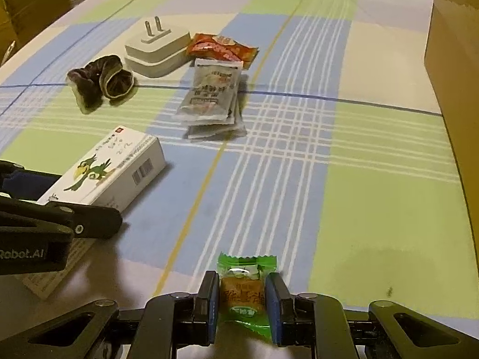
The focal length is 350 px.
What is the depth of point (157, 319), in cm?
8.2
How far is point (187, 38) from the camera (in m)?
0.323
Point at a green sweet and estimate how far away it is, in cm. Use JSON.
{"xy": [245, 294], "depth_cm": 13.7}
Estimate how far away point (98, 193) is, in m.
0.191
